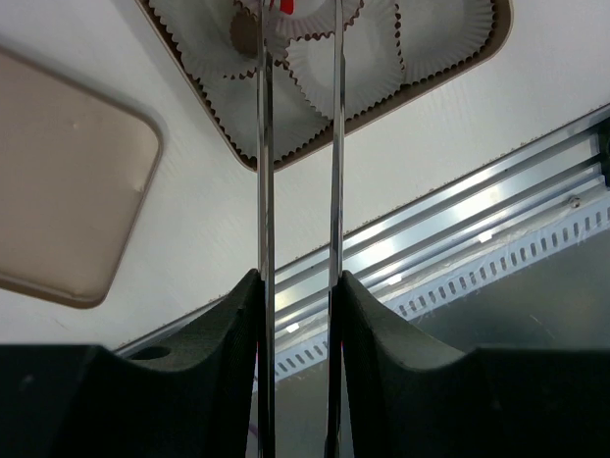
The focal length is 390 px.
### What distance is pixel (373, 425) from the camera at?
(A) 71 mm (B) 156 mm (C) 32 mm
(A) 71 mm

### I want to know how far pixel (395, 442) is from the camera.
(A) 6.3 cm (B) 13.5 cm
(A) 6.3 cm

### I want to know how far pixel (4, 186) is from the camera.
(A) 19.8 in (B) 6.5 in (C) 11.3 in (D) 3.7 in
(C) 11.3 in

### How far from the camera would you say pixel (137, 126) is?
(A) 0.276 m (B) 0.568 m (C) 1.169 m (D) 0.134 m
(A) 0.276 m

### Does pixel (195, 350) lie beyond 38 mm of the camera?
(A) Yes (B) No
(A) Yes

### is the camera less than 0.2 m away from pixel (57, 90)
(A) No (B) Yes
(A) No

